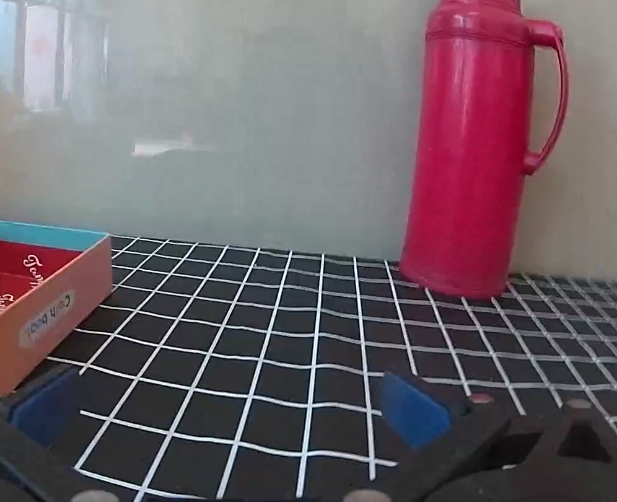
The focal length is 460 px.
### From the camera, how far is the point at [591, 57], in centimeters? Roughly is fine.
51 cm.

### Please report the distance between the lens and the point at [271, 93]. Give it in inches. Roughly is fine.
22 in.

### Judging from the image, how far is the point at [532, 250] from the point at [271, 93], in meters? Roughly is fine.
0.41 m.

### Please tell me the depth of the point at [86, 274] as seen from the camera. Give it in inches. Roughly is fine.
13 in.

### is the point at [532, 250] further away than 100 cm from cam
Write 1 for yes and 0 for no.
0

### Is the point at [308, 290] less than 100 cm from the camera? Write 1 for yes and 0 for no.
1

